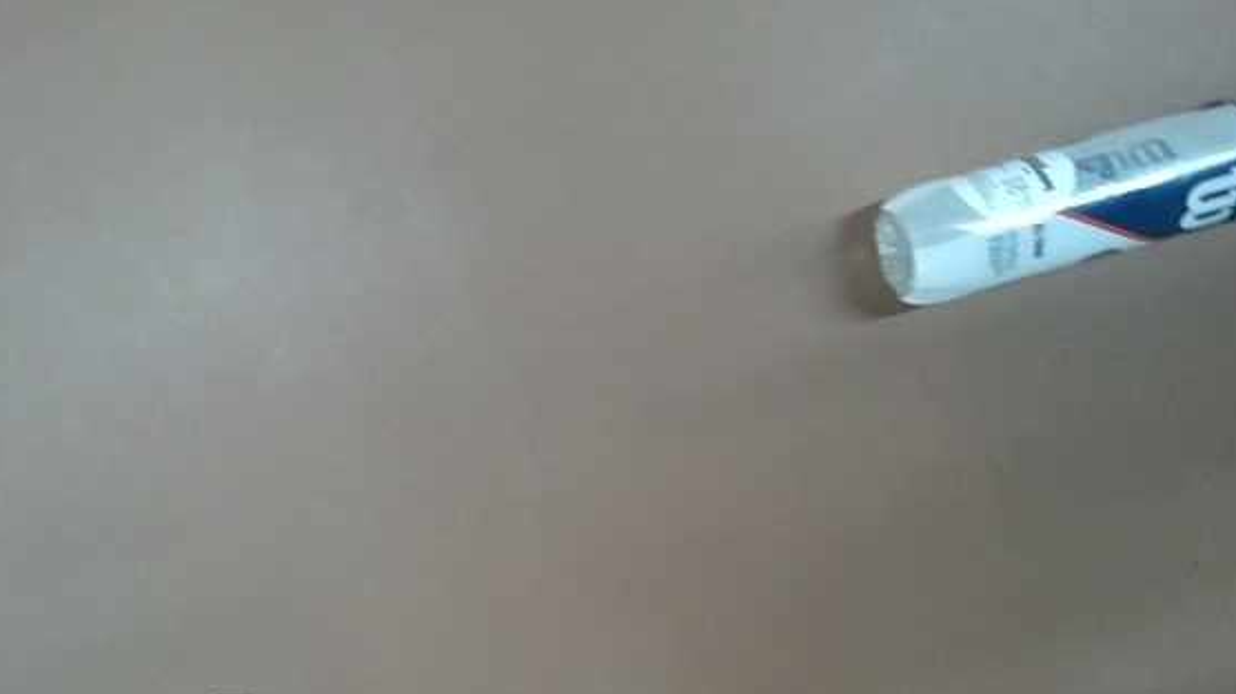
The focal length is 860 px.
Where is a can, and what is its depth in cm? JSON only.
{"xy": [1070, 233], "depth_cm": 50.7}
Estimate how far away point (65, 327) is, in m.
0.59
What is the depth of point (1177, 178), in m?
0.50
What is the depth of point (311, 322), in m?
0.59
